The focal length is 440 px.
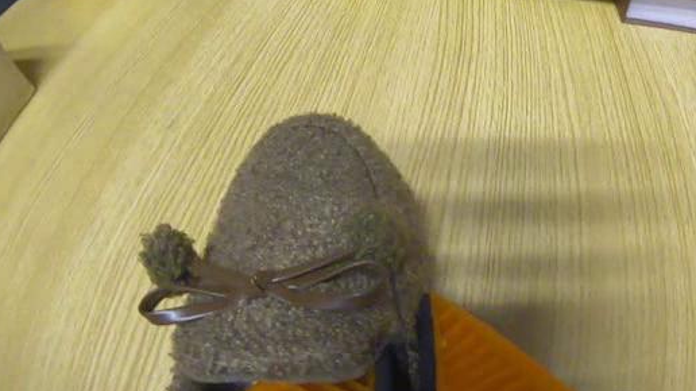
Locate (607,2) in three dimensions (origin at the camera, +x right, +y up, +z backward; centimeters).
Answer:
(20.9, 17.4, -28.0)

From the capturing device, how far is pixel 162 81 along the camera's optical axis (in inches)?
12.67

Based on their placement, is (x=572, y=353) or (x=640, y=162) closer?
(x=572, y=353)

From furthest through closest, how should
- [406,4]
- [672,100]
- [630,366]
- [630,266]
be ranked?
1. [406,4]
2. [672,100]
3. [630,266]
4. [630,366]

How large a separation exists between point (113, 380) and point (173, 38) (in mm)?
316

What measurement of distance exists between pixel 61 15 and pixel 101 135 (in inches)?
12.06

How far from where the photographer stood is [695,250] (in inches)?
7.02

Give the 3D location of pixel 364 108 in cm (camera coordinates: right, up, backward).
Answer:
(1.0, 6.1, -26.9)

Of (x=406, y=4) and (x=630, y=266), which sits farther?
(x=406, y=4)

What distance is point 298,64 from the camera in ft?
0.989

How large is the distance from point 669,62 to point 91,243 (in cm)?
42.1

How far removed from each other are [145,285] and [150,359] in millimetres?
49

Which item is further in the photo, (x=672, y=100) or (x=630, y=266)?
(x=672, y=100)

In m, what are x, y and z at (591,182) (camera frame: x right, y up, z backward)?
(0.130, 0.004, -0.214)

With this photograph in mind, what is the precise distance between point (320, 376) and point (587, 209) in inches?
6.69

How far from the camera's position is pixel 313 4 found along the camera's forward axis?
336 millimetres

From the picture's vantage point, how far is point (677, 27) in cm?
25.1

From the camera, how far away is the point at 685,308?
16.5 cm

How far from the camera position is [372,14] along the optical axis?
0.316 meters

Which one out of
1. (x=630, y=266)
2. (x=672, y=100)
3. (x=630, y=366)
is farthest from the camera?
(x=672, y=100)

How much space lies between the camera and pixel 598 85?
24.4 centimetres

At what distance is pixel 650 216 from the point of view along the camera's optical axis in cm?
19.5

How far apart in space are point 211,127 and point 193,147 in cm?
2.0
